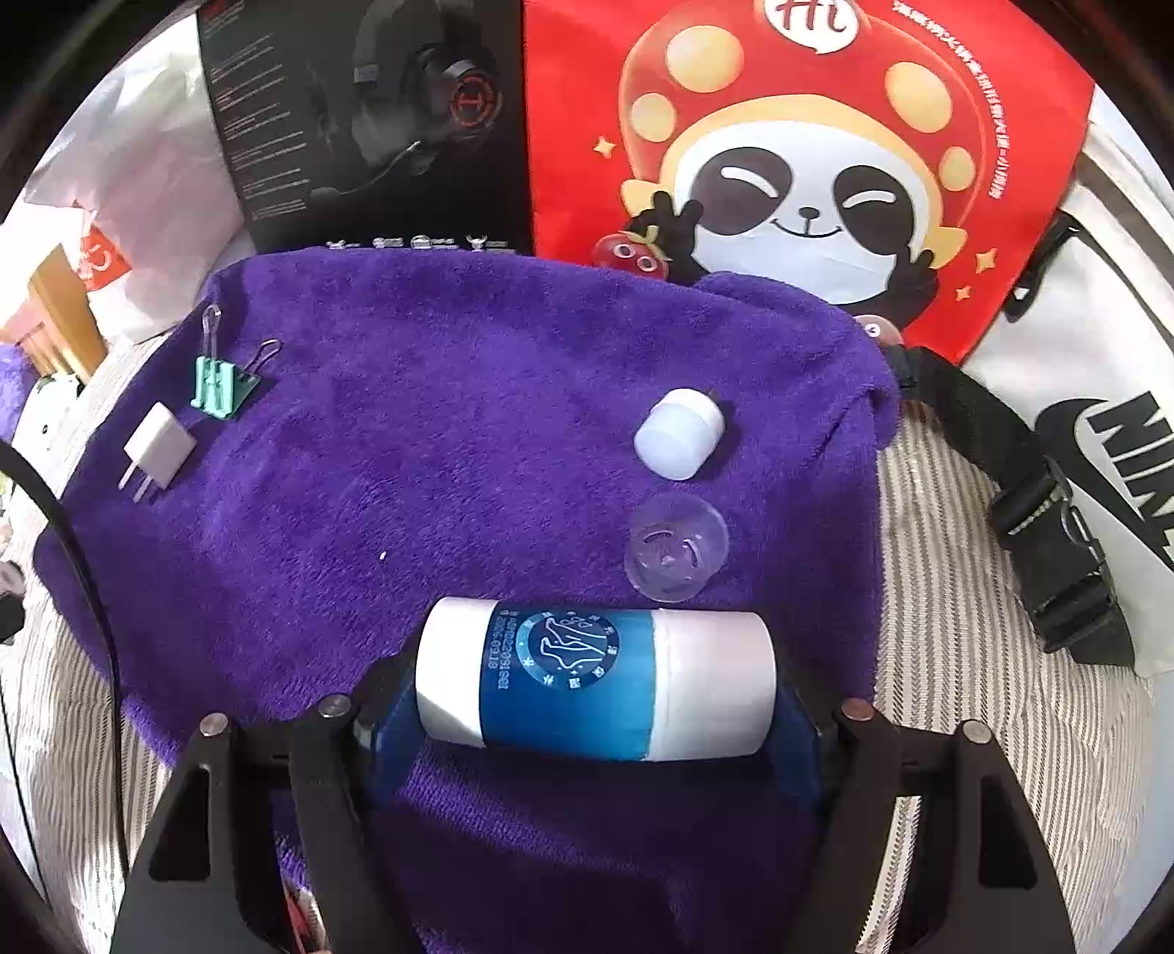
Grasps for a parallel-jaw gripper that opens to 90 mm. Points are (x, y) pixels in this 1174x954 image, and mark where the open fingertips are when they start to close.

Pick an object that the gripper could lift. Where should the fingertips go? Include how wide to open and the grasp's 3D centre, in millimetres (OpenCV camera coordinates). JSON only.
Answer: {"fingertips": [[609, 427], [744, 466]], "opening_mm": 47, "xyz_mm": [27, -17, 147]}

